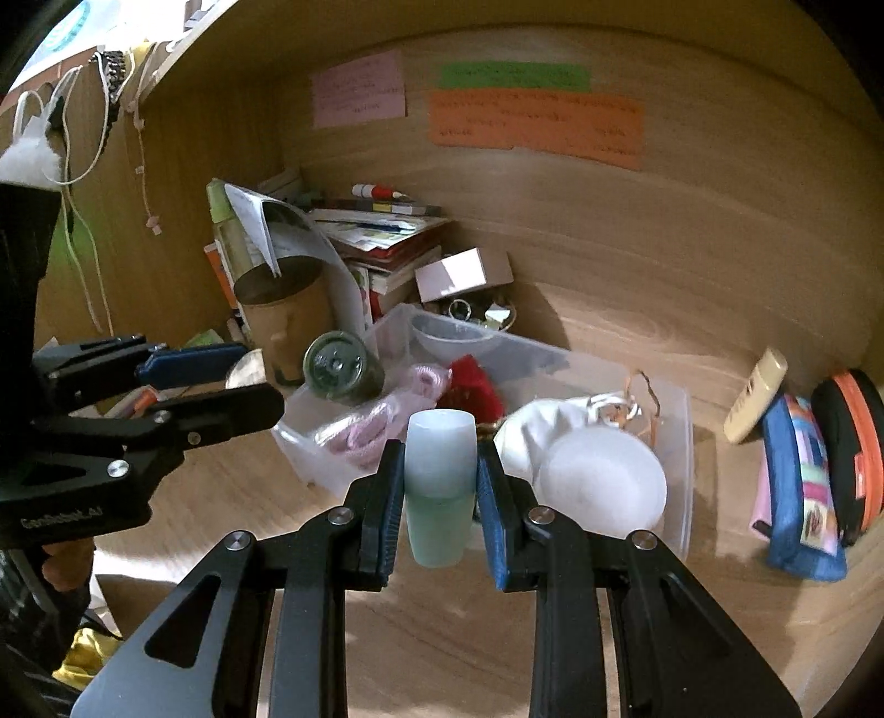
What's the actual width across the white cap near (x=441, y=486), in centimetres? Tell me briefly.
In reality, the white cap near (x=441, y=486) is 2.4 cm wide.
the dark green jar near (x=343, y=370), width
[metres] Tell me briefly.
The dark green jar near (x=343, y=370) measures 0.050 m across.
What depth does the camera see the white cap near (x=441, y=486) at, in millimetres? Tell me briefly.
From the viewpoint of this photo, the white cap near (x=441, y=486) is 104 mm away.
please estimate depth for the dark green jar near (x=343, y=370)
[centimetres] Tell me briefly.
The range from the camera to the dark green jar near (x=343, y=370) is 18.8 cm.
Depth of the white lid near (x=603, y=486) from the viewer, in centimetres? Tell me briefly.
In this image, the depth of the white lid near (x=603, y=486) is roughly 13.1 cm.
